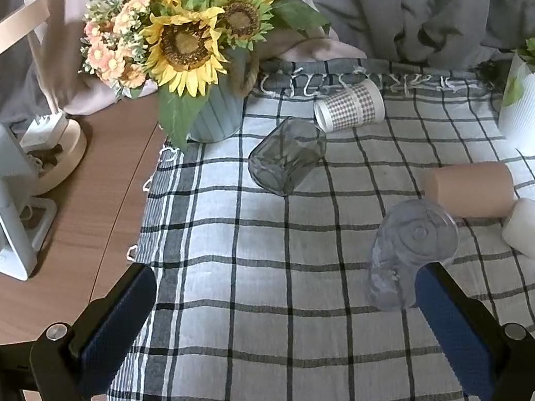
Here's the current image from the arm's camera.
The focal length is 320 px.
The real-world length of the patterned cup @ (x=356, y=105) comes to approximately 106 millimeters.
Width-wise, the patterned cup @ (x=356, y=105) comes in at 60 millimeters.
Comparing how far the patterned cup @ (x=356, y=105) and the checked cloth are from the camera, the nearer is the checked cloth.
